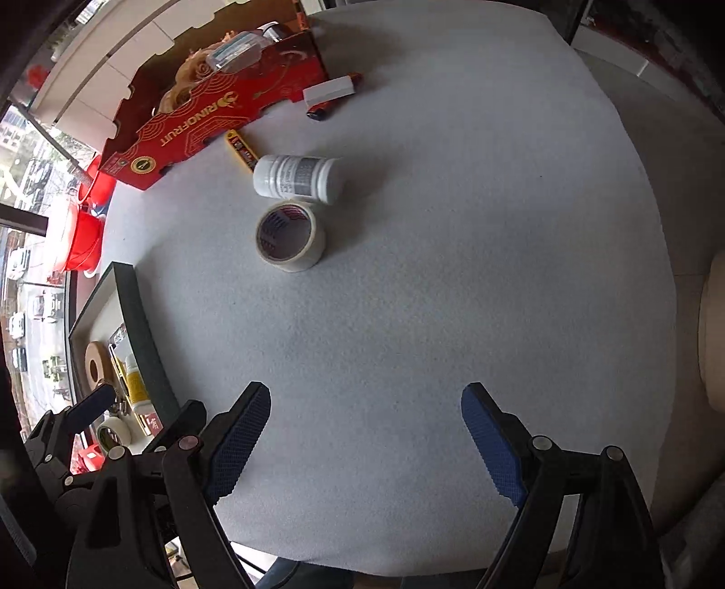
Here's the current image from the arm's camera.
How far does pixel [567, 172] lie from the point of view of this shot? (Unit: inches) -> 7.5 in
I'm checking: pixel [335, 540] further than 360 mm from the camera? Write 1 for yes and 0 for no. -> 0
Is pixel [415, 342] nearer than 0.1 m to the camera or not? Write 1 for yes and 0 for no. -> 0
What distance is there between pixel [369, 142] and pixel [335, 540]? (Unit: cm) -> 38.9 cm
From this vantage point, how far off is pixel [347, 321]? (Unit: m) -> 0.219 m
